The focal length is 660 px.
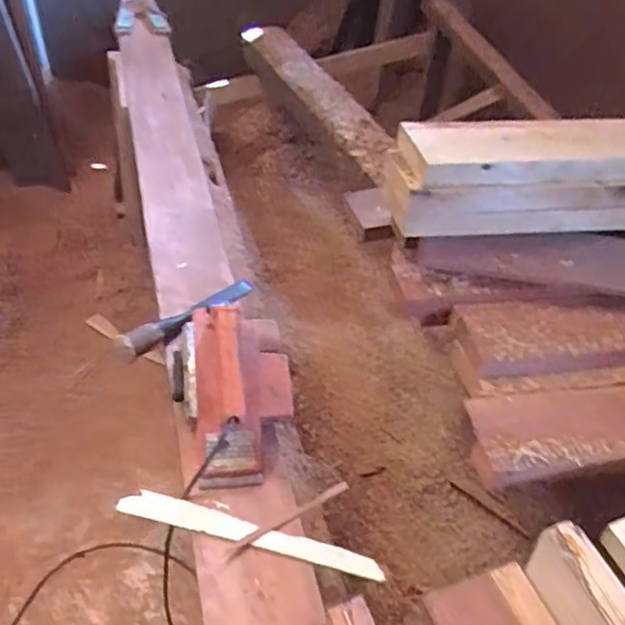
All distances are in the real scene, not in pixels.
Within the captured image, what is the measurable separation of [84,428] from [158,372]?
0.24m

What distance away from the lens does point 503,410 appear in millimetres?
824

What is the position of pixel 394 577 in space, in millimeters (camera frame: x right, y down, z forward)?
(133, 427, 1058)

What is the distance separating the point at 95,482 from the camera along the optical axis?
62.06 inches

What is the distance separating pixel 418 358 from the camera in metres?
1.23

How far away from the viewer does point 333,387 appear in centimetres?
119.4

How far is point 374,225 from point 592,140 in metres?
0.40

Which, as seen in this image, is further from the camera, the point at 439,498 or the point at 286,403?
the point at 439,498

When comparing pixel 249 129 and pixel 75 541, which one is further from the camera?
pixel 249 129

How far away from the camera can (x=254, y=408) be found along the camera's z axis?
0.83m

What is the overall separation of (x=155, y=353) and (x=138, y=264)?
0.35 metres

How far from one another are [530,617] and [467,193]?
498mm

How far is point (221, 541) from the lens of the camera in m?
0.73

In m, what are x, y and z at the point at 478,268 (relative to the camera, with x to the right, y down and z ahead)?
(0.237, -0.062, 0.934)

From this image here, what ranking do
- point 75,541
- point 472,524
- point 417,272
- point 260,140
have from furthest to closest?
point 260,140
point 75,541
point 472,524
point 417,272

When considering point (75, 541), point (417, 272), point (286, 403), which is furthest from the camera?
point (75, 541)

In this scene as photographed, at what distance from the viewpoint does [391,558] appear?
42.45 inches

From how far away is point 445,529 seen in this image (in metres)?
1.09

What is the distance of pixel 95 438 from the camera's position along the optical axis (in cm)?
166.0

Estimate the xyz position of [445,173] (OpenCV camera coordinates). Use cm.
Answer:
(16.8, -17.7, 83.1)

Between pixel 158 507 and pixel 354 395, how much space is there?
0.50 meters

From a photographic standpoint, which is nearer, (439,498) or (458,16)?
(439,498)
